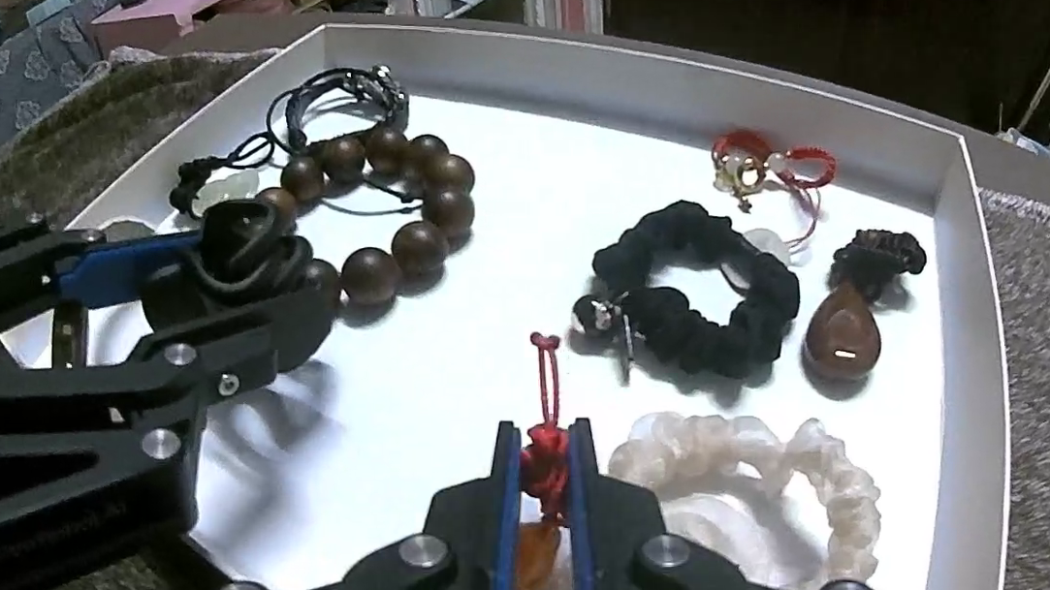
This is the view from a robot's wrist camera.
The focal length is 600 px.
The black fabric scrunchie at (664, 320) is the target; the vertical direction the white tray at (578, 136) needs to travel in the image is down.
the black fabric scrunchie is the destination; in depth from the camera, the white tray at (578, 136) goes closer
